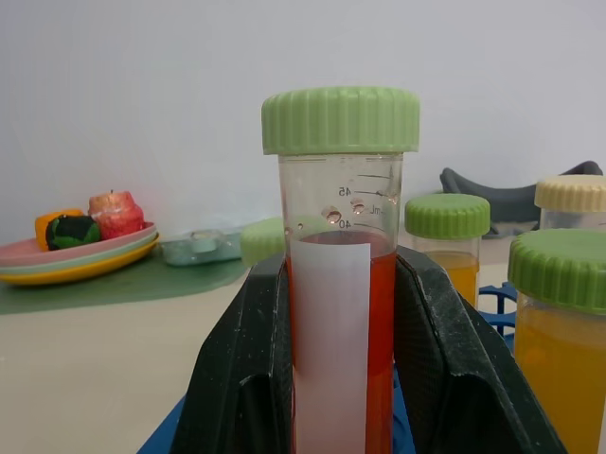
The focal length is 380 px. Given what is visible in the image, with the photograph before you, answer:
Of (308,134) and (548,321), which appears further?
(548,321)

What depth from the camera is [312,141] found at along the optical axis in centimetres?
7.3

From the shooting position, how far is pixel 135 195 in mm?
579

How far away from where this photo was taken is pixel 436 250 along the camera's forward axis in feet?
0.506

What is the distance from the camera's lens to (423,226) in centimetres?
15.1

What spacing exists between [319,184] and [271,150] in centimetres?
1.3

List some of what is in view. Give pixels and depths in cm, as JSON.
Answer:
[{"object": "red tube", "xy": [339, 311], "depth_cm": 7.9}, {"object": "yellow tube", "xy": [558, 331], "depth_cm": 9.6}]

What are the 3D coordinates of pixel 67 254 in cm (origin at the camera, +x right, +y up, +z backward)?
(-27.0, -2.9, -42.4)

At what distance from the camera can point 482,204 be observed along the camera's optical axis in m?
0.153

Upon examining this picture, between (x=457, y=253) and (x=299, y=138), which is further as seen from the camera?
(x=457, y=253)

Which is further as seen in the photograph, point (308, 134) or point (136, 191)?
point (136, 191)

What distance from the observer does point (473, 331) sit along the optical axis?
2.62 inches

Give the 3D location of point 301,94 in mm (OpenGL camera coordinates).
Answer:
(0, 26, -72)

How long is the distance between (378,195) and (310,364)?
41mm

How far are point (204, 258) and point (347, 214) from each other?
40.6cm

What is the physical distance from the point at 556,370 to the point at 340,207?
7.8 centimetres

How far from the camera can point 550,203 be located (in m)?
0.169

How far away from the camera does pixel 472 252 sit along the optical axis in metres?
0.154
